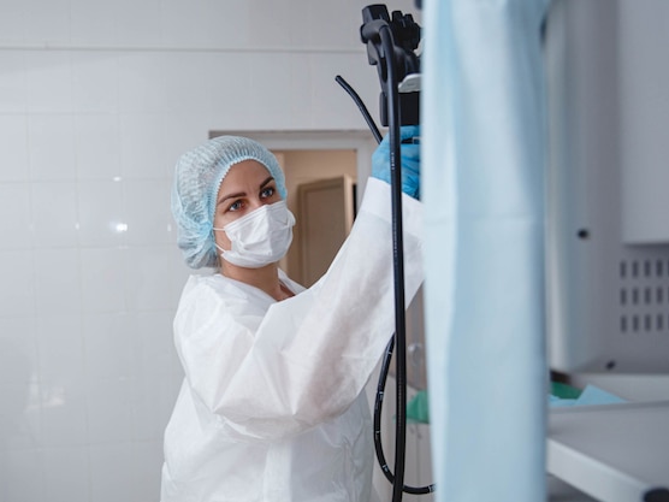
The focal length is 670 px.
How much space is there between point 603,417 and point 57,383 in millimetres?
2185

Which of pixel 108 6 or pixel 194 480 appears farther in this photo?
pixel 108 6

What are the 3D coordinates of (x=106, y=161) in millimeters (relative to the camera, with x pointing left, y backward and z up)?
(828, -2417, 323)

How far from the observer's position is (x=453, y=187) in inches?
19.9

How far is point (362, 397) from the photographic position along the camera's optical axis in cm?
149

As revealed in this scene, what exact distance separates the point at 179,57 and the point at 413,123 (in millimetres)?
1807

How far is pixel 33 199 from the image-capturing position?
2.39m

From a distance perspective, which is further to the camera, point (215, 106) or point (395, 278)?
point (215, 106)

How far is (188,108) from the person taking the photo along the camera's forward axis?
2.46 metres

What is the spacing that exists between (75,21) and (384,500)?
2.19m

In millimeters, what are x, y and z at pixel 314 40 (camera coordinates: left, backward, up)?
(76, -2562, 805)

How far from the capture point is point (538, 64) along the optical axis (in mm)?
510

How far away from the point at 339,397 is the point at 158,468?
66.6 inches

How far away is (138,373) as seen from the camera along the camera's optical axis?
8.04ft

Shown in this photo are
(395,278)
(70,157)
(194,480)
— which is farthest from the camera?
(70,157)

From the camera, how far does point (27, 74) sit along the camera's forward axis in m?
2.37

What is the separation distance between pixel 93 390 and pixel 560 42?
2.29 metres

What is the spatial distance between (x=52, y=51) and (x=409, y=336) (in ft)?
5.49

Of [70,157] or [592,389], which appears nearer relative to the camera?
[592,389]

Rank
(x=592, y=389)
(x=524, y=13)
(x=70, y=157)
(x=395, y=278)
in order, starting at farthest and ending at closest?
(x=70, y=157), (x=592, y=389), (x=395, y=278), (x=524, y=13)

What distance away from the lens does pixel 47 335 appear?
7.85ft

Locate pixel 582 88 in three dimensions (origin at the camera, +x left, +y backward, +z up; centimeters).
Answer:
(-18, -49, 12)

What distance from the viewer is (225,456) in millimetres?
1270
